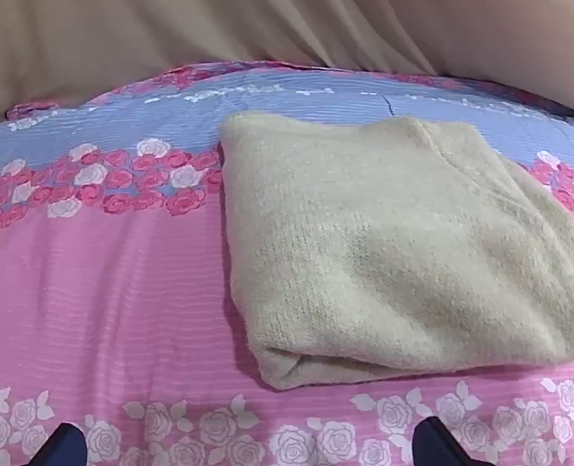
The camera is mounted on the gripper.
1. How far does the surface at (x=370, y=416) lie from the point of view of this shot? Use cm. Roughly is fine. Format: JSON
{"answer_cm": 21}
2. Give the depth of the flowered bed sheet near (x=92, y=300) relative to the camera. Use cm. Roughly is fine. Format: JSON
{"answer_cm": 27}
